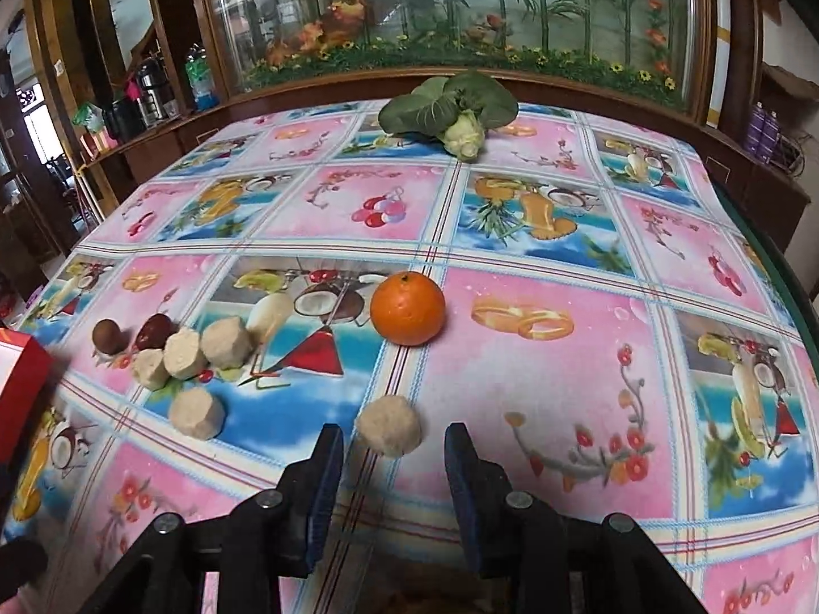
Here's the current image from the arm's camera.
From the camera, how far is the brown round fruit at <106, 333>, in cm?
17.3 cm
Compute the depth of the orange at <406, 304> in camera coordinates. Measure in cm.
14.4 cm
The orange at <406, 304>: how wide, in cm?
3.2 cm
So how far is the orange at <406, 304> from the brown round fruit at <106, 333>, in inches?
7.7 in
